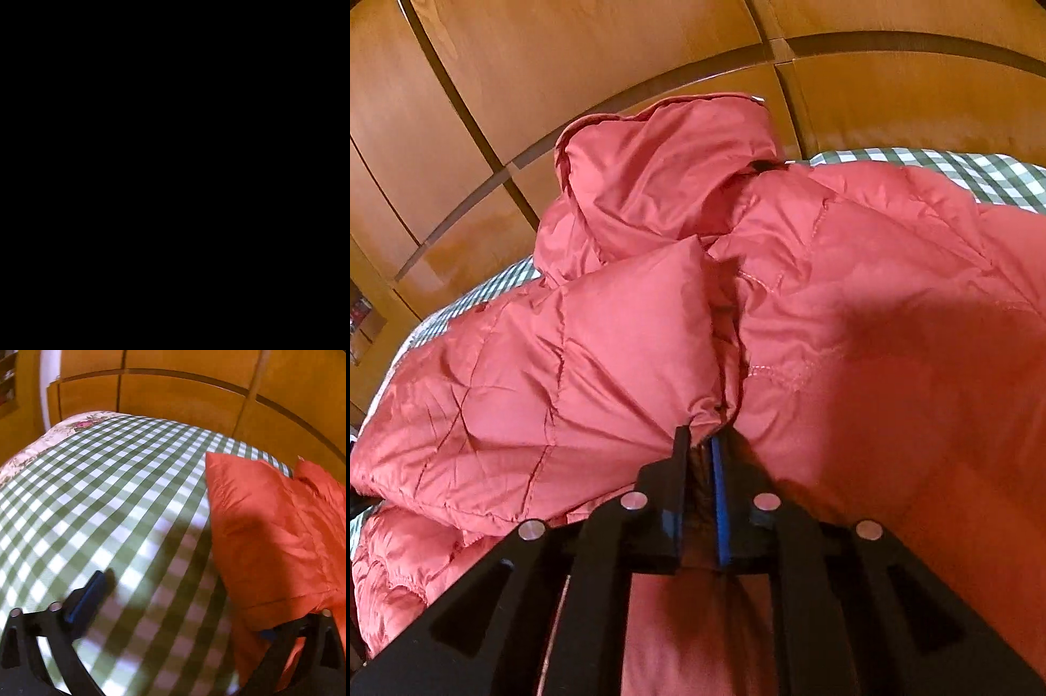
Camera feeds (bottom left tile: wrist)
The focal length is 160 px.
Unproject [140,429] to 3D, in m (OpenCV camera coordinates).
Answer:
(-0.063, -0.184, 0.279)

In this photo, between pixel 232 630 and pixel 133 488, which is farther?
pixel 133 488

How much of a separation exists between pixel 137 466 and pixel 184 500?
0.080 metres

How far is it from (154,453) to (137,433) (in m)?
0.084

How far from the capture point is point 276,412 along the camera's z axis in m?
0.287

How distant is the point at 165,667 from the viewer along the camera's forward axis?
77 millimetres

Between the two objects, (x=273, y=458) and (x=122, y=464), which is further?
(x=273, y=458)

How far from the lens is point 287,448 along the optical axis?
1.106 ft

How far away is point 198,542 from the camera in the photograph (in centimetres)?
14.5

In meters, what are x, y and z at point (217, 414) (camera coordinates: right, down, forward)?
(0.121, -0.296, 0.365)

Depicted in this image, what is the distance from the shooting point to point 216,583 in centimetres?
12.4

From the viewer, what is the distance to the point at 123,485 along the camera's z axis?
0.565 ft

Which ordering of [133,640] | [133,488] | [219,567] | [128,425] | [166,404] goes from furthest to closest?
[166,404]
[128,425]
[133,488]
[219,567]
[133,640]

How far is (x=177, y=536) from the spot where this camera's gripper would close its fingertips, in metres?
0.033

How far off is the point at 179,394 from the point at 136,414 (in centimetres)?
16.0

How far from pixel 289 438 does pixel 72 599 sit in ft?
1.718

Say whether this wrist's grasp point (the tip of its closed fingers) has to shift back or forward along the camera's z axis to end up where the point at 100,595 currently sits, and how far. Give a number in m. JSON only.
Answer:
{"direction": "back", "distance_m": 0.035}

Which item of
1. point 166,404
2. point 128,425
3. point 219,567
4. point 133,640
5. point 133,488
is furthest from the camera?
point 166,404

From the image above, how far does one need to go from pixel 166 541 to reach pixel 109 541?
49mm

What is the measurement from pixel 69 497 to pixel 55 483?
0.037 m

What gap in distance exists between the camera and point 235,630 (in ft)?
0.324

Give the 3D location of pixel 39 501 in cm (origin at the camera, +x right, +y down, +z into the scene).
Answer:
(-14.7, -2.6, 13.6)

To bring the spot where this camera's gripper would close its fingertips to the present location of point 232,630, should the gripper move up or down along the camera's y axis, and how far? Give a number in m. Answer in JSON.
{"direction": "down", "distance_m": 0.042}

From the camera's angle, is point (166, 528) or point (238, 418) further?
point (238, 418)

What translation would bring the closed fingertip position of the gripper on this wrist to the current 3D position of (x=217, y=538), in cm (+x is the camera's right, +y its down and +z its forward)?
(4.1, -2.7, 0.7)

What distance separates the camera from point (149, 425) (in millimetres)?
298

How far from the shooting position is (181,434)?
28.7 centimetres
